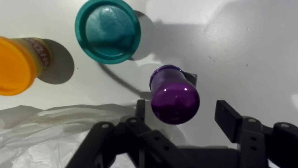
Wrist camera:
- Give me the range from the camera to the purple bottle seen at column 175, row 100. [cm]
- 14.9 cm or so.
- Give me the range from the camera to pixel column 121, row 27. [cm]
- 12.9 cm or so.
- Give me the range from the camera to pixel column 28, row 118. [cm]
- 20.9 cm or so.
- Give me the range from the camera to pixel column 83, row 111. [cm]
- 21.6 cm or so.
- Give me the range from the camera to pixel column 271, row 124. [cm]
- 23.5 cm or so.
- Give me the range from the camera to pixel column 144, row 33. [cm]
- 18.6 cm or so.
